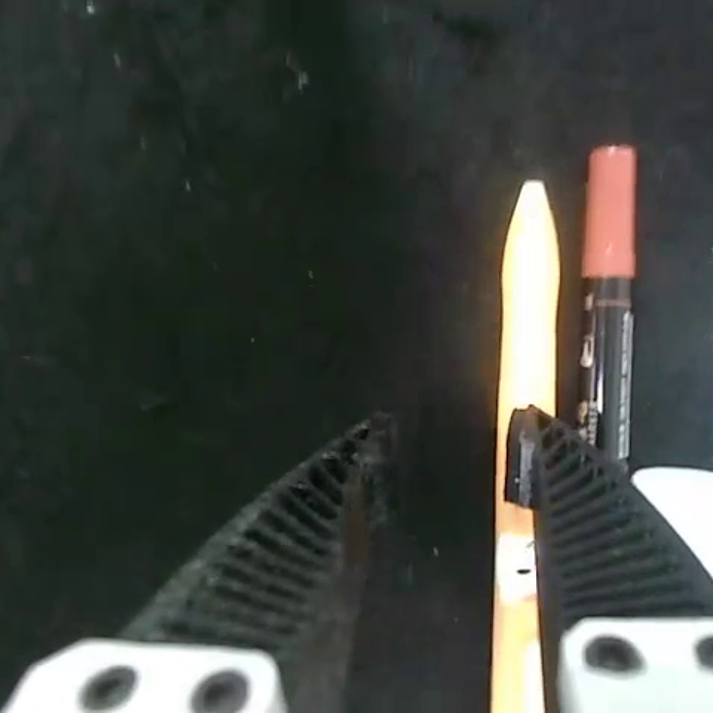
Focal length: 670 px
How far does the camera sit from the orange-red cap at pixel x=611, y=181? 13.5 cm.
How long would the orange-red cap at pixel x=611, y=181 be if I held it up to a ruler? 2.6 cm.
